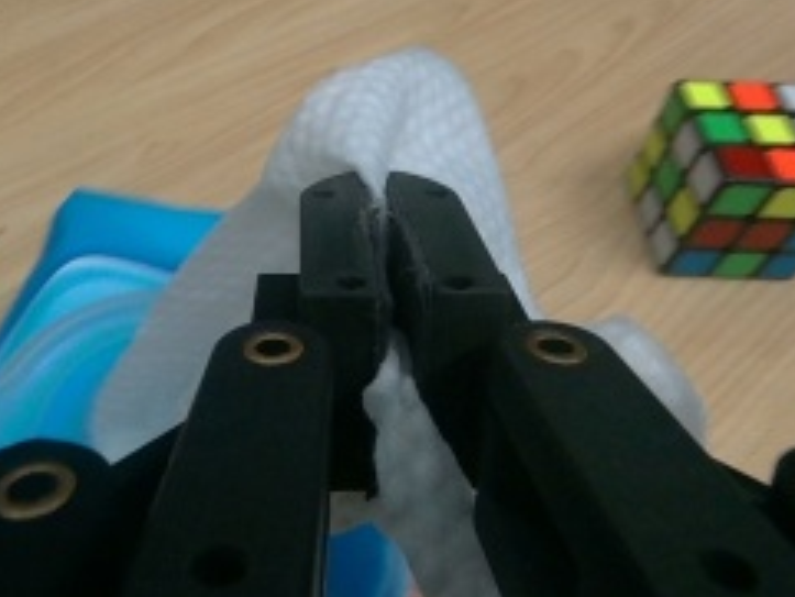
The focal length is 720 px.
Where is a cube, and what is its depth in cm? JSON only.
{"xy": [750, 179], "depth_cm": 24.5}
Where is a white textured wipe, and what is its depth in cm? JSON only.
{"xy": [371, 143], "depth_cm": 10.7}
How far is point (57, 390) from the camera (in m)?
0.175
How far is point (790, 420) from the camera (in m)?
0.248
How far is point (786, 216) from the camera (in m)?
0.257
